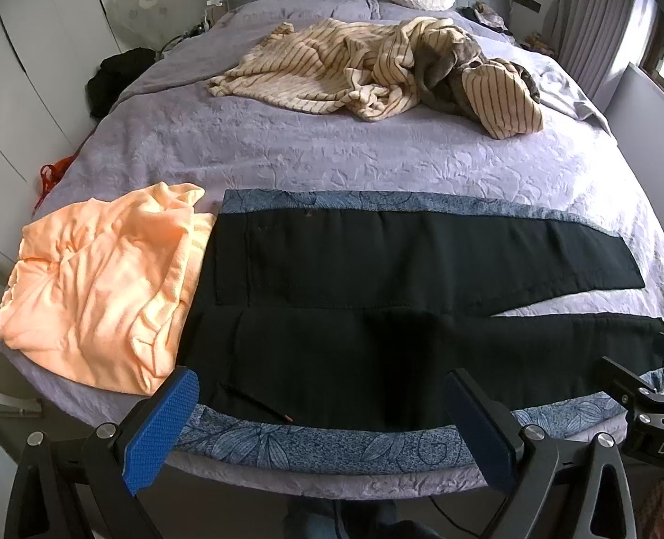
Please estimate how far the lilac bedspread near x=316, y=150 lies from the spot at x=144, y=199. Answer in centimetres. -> About 30.4 cm.
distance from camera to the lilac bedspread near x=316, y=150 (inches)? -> About 18.5 in.
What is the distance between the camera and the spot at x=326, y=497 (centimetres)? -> About 25.0 cm.
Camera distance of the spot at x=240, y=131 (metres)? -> About 0.512 m.
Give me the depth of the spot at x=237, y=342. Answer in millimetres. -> About 303 mm.
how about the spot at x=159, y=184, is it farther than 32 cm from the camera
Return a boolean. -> True
